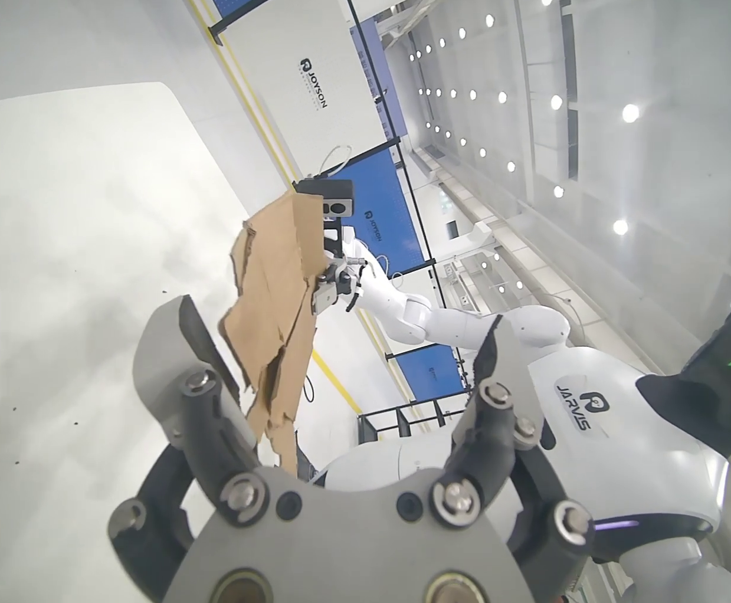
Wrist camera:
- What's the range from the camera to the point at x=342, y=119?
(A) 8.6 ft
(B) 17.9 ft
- (A) 8.6 ft
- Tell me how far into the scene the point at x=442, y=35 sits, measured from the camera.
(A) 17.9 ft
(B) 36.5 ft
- (A) 17.9 ft
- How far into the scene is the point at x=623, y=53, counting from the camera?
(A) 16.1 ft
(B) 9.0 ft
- (B) 9.0 ft
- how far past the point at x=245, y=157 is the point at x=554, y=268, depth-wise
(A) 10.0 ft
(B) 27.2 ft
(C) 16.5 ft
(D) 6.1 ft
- (A) 10.0 ft
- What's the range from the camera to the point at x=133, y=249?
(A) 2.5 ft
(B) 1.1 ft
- (B) 1.1 ft
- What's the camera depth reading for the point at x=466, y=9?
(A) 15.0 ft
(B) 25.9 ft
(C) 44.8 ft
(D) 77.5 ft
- (A) 15.0 ft
